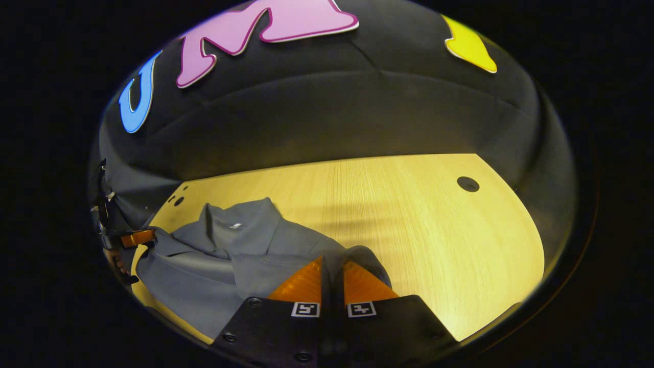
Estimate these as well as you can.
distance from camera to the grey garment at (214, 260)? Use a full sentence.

The distance between the lens and the grey garment at (214, 260) is 191 millimeters.

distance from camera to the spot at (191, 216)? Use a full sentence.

The distance between the lens and the spot at (191, 216) is 321 millimeters.

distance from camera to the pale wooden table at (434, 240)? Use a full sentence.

The distance between the lens and the pale wooden table at (434, 240) is 179 millimeters.

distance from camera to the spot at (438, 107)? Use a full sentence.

The distance between the lens and the spot at (438, 107) is 230 millimeters.

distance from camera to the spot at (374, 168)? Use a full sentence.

The distance between the lens and the spot at (374, 168) is 334 millimeters.

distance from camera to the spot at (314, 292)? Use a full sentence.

The distance between the lens and the spot at (314, 292) is 83 millimeters.

